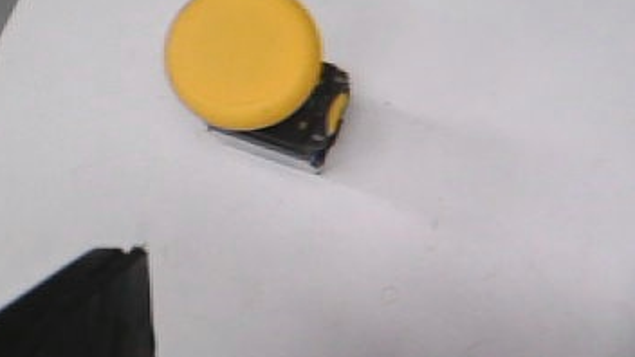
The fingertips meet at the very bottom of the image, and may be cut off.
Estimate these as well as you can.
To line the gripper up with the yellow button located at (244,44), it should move 45mm to the left and 10mm up.
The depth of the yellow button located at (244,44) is 213mm.
